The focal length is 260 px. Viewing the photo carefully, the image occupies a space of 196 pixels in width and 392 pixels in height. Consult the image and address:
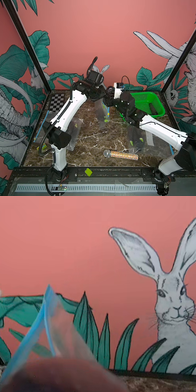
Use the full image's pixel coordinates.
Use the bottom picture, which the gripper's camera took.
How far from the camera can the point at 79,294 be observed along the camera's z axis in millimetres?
557

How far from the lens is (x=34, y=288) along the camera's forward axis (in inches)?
23.00

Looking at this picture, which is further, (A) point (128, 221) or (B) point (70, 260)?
(B) point (70, 260)

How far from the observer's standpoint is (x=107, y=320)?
567 millimetres

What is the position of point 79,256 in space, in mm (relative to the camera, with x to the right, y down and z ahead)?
(-38, -63, 514)

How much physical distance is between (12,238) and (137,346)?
0.34 metres

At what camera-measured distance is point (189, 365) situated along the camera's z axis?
55.8 cm

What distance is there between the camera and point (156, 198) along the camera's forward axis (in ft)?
1.41

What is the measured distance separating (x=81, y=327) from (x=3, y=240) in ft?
0.80

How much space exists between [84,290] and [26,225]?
0.16 meters

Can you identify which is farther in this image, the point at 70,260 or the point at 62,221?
the point at 70,260

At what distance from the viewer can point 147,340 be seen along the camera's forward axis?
0.56 meters

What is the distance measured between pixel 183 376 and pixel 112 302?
201mm

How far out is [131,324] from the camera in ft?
1.81

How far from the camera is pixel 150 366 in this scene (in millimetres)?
591

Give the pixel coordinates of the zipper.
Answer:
[48, 323]

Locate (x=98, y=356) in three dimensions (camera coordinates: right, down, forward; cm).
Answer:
(-0.2, 14.1, 62.7)
